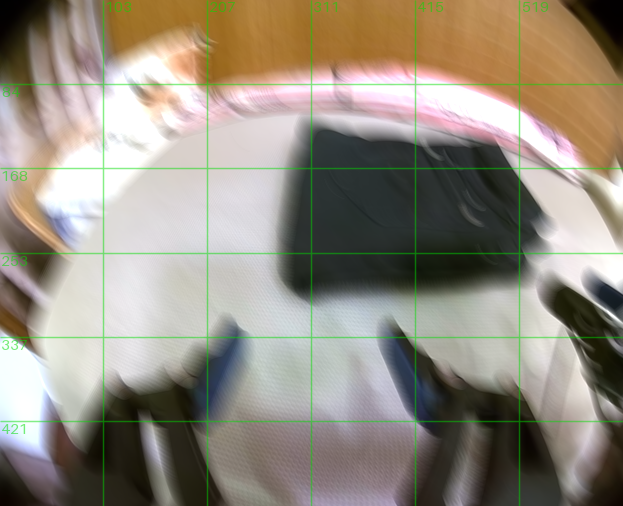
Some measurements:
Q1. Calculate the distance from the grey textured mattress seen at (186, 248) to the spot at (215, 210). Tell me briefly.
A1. roughly 59 mm

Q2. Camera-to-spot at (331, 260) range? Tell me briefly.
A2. 172 mm or so.

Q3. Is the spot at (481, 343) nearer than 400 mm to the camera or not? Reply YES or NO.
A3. YES

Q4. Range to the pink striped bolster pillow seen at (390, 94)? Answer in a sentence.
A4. The pink striped bolster pillow seen at (390, 94) sits about 358 mm away.

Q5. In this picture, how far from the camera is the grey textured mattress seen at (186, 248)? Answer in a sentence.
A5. It's roughly 227 mm from the lens.

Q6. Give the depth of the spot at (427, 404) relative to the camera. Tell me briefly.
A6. Approximately 63 mm.

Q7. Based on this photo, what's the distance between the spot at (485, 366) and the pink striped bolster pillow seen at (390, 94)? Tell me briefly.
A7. About 462 mm.

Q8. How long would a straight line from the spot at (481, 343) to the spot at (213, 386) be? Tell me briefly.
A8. Around 195 mm.

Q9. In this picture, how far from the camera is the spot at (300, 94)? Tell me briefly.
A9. 396 mm, roughly.

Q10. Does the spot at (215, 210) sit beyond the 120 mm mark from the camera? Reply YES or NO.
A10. YES

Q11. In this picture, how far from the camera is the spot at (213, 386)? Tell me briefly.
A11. Somewhere near 74 mm.

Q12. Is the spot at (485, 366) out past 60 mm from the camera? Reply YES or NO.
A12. YES

